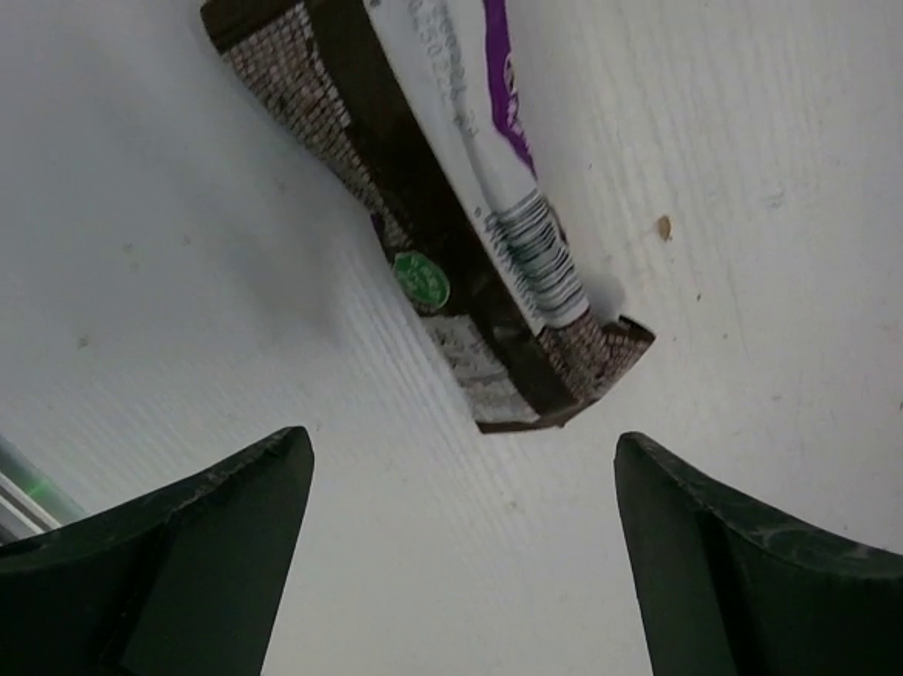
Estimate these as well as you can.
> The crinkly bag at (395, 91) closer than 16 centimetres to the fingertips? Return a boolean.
True
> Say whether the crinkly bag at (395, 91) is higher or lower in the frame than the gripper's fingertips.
Higher
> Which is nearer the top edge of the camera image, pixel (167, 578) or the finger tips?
The finger tips
